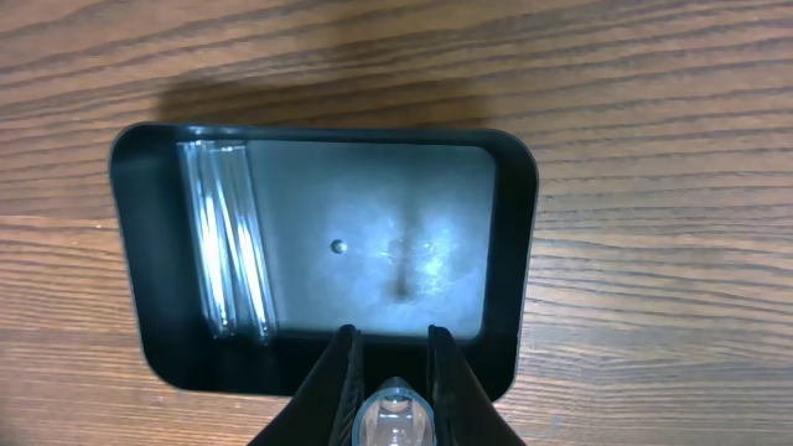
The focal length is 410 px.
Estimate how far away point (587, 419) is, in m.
0.243
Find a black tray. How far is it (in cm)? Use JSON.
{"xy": [416, 193], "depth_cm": 21.1}
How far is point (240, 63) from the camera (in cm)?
20.1
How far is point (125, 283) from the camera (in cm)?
23.9
